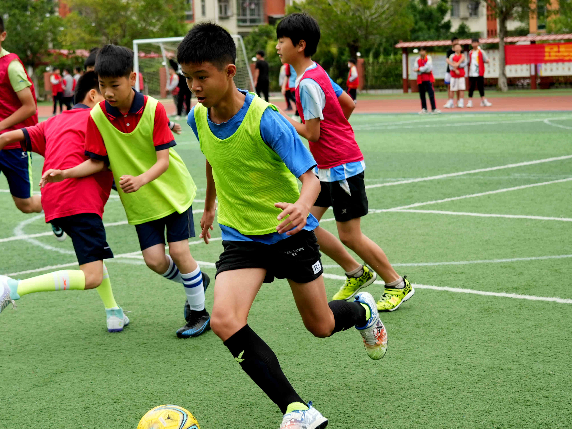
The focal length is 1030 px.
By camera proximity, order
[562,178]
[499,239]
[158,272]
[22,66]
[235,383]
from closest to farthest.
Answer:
[235,383], [158,272], [22,66], [499,239], [562,178]

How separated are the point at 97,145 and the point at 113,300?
106 centimetres

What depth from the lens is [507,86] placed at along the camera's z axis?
143 feet

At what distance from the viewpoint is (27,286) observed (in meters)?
5.78

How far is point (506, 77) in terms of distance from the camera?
1708 inches

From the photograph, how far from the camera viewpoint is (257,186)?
15.0ft

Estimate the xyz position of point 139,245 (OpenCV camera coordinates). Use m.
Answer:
(-1.25, 0.27, 8.75)

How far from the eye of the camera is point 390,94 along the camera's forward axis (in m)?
49.3

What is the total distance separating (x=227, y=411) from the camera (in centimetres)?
489

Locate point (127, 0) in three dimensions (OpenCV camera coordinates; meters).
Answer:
(-9.20, -12.47, 59.20)

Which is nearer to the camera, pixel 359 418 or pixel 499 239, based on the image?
pixel 359 418

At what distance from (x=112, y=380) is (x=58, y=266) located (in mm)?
3232

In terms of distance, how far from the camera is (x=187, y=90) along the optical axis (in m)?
30.5

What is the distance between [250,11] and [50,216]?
70213mm

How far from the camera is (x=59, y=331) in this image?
6503mm

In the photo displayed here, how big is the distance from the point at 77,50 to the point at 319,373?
55823 millimetres

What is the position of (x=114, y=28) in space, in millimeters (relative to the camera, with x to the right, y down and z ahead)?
(-9716, -10612, 57835)

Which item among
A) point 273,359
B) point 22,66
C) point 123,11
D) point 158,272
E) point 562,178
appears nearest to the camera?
point 273,359

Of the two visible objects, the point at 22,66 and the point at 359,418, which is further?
the point at 22,66

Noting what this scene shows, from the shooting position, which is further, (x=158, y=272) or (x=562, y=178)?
(x=562, y=178)

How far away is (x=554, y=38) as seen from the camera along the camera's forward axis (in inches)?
1661

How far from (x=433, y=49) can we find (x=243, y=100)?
4465 centimetres

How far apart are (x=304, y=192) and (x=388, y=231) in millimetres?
5767
